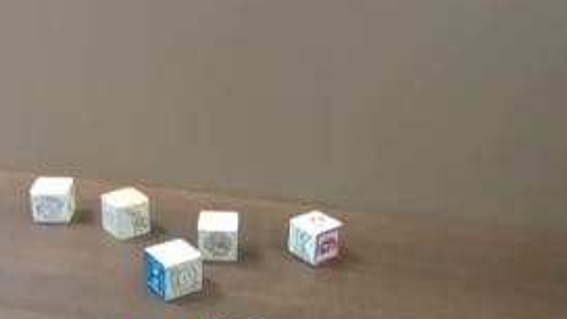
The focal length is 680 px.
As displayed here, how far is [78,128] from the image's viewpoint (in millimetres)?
651

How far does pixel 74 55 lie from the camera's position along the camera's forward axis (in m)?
0.624

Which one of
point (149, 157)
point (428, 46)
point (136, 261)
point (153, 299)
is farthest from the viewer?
point (149, 157)

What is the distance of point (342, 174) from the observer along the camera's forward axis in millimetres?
625

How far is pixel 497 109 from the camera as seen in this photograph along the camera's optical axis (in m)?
0.582

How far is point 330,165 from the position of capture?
0.623m

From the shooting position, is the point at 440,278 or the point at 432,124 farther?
the point at 432,124

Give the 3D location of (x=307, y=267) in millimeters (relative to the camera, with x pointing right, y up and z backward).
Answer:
(19, -85, -525)

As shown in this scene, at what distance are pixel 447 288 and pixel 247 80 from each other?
0.821 ft

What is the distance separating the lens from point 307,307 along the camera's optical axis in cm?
47.0

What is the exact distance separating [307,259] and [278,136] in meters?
0.136

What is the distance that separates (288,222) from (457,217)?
0.518ft

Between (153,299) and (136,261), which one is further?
(136,261)

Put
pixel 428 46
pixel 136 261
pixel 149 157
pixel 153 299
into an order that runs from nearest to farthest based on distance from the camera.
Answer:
pixel 153 299 < pixel 136 261 < pixel 428 46 < pixel 149 157

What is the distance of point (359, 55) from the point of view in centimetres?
58.5

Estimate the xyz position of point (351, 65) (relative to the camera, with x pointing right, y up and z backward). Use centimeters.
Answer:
(5.8, 7.9, -58.9)

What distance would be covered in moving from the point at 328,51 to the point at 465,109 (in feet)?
0.419

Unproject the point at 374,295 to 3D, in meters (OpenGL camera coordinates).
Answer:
(0.066, -0.100, -0.490)

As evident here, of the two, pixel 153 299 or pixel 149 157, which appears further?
pixel 149 157

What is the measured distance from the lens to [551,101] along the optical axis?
1.880 feet

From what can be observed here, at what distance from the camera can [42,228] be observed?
1.840 feet

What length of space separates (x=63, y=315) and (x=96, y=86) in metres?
0.255

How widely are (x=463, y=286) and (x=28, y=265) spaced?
33.0 cm
